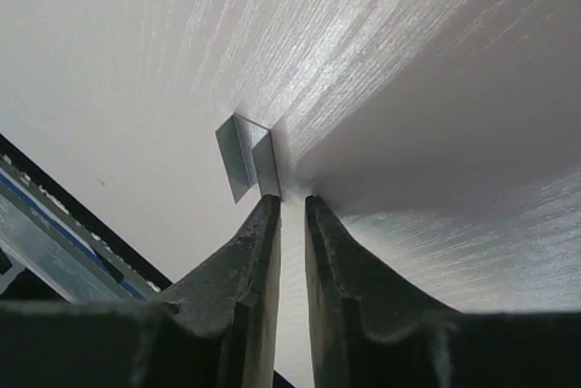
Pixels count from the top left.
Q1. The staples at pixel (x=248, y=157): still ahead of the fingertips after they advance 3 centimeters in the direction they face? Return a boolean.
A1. false

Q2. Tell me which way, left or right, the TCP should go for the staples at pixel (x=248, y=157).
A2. left

